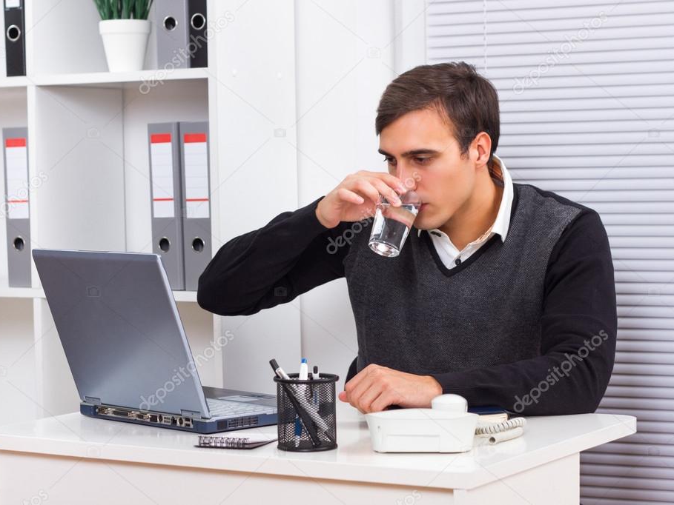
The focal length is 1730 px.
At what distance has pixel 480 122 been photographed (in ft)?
12.1

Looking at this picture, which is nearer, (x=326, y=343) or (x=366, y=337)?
(x=366, y=337)

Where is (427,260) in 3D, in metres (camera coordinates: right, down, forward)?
(0.19, 0.02, 3.65)

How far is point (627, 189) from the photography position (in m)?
4.21

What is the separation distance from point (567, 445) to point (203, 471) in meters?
0.54

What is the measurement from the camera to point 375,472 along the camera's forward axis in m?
2.30

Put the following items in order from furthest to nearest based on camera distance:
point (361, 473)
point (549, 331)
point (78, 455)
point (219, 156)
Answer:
point (219, 156)
point (549, 331)
point (78, 455)
point (361, 473)

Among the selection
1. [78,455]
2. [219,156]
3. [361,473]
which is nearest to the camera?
[361,473]

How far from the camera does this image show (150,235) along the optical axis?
502 cm

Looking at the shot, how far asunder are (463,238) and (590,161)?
0.68m

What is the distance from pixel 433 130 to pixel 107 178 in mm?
1624

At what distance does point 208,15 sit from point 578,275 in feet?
4.45

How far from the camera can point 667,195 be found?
4162 millimetres

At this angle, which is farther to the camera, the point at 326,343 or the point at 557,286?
the point at 326,343

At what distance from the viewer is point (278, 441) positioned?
2563mm

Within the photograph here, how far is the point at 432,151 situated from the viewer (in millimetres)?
3487

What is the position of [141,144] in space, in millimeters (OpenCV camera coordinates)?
(-568, -313, 5024)

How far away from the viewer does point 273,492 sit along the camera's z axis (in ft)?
8.11

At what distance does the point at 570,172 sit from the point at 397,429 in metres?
1.97

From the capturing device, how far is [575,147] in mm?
4274

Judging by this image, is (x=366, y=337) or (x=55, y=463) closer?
(x=55, y=463)

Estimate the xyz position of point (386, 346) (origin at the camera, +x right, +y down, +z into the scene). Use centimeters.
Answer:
(11, 20, 373)

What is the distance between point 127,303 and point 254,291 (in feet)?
4.05
